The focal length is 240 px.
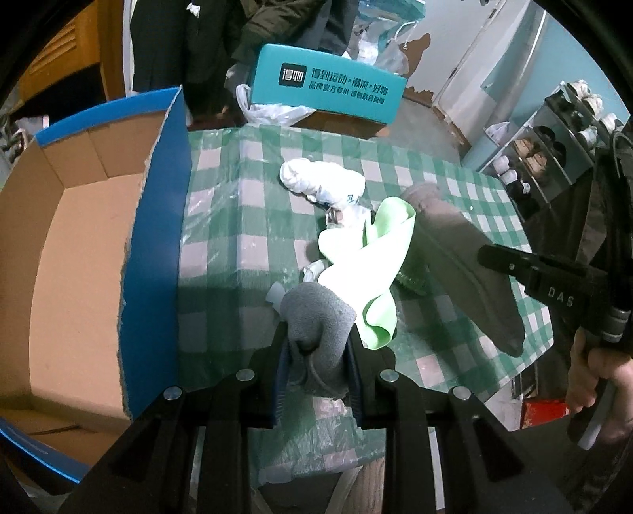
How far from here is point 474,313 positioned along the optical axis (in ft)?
0.635

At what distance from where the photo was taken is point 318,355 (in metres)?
0.100

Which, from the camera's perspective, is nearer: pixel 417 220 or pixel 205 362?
pixel 205 362

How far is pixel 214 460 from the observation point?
0.133 feet

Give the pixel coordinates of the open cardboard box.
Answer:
(79, 257)

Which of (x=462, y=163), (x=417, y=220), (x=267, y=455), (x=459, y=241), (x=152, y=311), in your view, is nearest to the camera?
(x=152, y=311)

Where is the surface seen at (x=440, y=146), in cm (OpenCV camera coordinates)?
(76.5, -73.8, 121.1)

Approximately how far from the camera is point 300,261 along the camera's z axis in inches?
9.48

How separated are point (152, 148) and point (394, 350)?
0.276 meters

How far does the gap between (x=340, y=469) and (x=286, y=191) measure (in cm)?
29.2

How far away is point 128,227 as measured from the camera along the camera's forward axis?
8.17 inches

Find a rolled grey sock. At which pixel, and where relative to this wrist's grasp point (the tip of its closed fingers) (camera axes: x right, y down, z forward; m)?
(319,316), offset (0.002, -0.013, -0.024)

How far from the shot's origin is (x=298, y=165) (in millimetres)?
246

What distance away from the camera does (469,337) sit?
266 mm

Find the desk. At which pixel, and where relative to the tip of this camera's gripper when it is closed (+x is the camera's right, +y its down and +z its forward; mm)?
(222, 222), offset (-92, -79, 96)

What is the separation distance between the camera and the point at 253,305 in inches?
7.88

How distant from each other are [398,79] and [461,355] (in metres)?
0.583

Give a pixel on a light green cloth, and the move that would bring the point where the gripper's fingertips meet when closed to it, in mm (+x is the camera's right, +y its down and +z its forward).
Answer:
(368, 261), offset (46, -39, 75)

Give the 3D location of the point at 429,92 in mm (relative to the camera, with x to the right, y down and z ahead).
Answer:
(887, -1352, 1360)

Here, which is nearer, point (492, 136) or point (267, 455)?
point (267, 455)

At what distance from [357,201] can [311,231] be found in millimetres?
66
